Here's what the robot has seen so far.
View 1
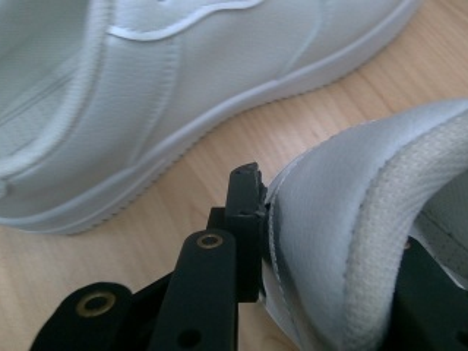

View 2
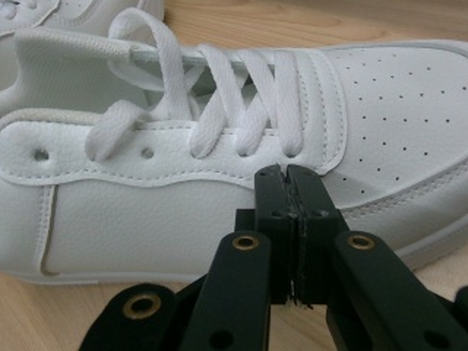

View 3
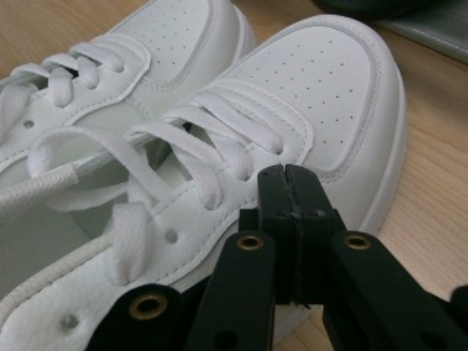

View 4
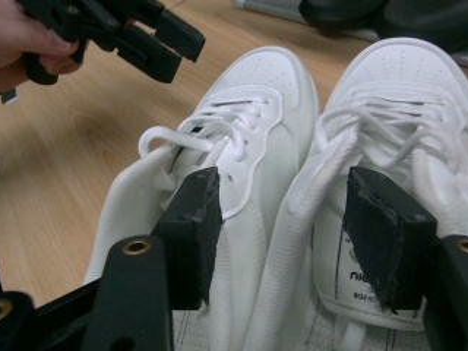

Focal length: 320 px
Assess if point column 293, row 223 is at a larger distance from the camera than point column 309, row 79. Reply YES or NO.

NO.

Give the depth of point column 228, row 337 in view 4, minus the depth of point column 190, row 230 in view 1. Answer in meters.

-0.055

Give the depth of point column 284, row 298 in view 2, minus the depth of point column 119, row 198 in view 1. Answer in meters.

-0.085

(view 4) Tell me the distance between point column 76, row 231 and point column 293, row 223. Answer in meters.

0.221

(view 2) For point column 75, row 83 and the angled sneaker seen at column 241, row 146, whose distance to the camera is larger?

point column 75, row 83

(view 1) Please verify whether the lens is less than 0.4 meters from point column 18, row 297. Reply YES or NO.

YES.

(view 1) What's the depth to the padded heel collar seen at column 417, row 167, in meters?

0.060

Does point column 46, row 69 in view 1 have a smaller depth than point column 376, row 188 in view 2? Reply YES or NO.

NO.

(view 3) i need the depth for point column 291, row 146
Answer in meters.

0.123

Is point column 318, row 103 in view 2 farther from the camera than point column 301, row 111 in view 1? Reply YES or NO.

NO.

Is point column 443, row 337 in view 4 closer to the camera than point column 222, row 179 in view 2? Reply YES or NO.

YES.

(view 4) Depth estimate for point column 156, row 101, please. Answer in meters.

0.351

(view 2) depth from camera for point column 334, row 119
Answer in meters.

0.119

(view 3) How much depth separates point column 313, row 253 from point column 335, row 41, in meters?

0.086

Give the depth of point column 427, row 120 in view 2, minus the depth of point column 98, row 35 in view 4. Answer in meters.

-0.099

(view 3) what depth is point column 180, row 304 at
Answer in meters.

0.057

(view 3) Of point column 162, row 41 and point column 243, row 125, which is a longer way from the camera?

point column 162, row 41

